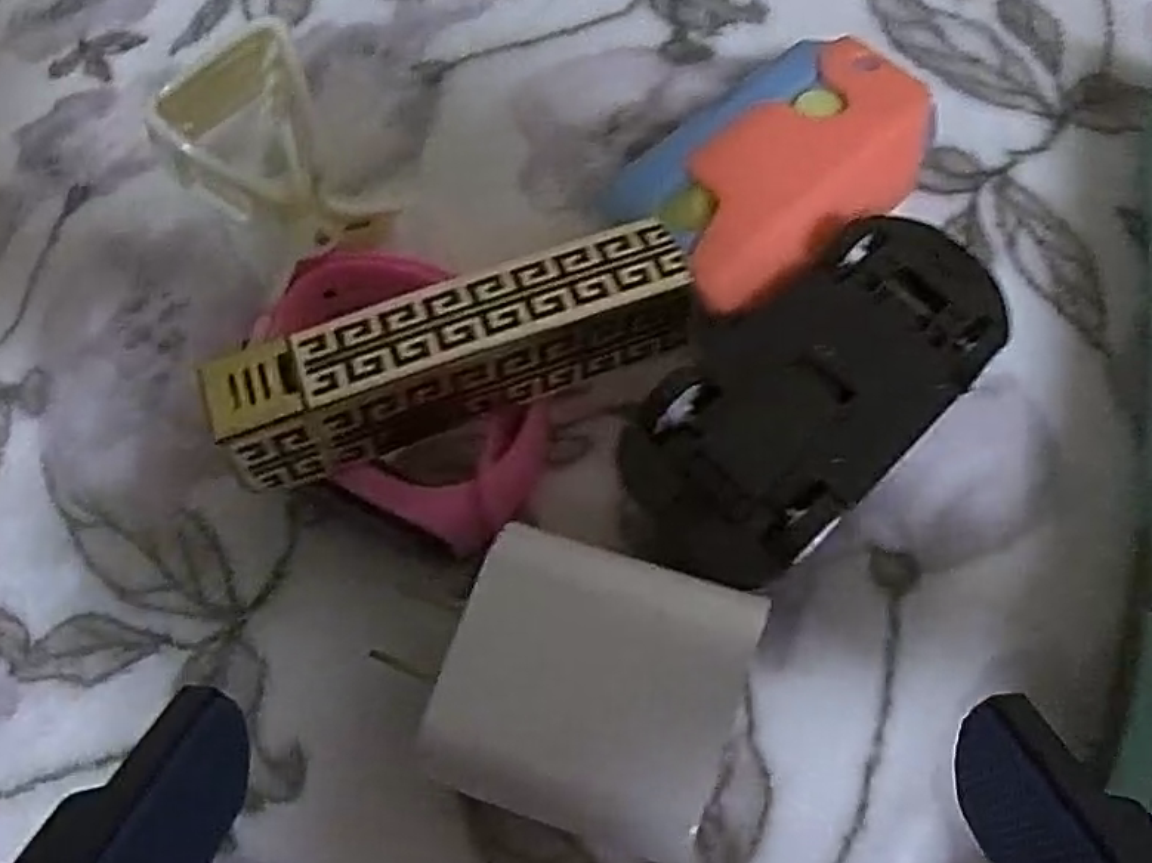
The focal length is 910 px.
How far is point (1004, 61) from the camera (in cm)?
19.6
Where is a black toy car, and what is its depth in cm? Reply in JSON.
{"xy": [809, 408], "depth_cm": 13.9}
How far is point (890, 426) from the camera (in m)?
0.139
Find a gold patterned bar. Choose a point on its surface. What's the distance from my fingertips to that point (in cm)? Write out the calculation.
Where the fingertips would meet: pixel (602, 686), depth ~ 12.9 cm
Gold patterned bar: pixel (454, 349), depth ~ 13.6 cm
Ahead = object depth - fingertip depth = 13.6 - 12.9 = 0.7 cm
Right of the fingertips ~ -2.2 cm
Down from the fingertips ~ -4.9 cm
Total distance = sqrt(ahead**2 + right**2 + down**2) = sqrt(0.7**2 + (-2.2)**2 + (-4.9)**2) = 5.4 cm
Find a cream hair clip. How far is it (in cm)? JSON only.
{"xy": [247, 127], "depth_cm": 15.3}
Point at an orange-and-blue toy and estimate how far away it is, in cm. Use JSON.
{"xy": [802, 172], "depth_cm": 16.3}
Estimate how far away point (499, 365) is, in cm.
14.1
